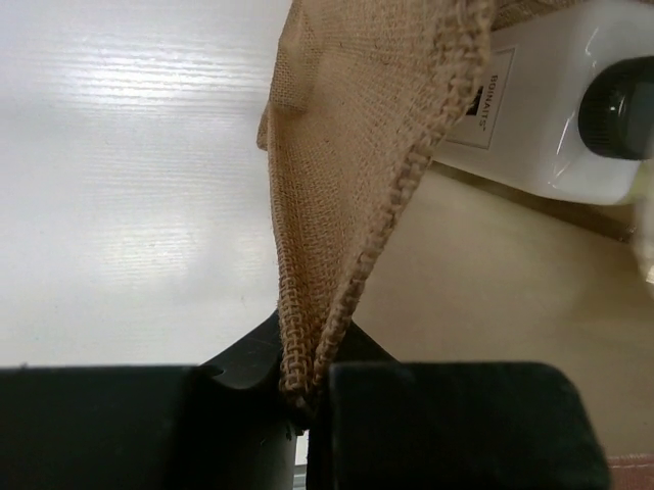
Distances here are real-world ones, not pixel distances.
how far between pixel (217, 288) and pixel (147, 273)
Round it. Spell it out.
two inches

Is pixel (48, 319) or pixel (623, 354) the nearer one?
pixel (623, 354)

Range to pixel (147, 273)? Round it. Spell it out.
twelve inches

How far from the camera would you say pixel (123, 42) is? Round it. Spell it out.
ten inches

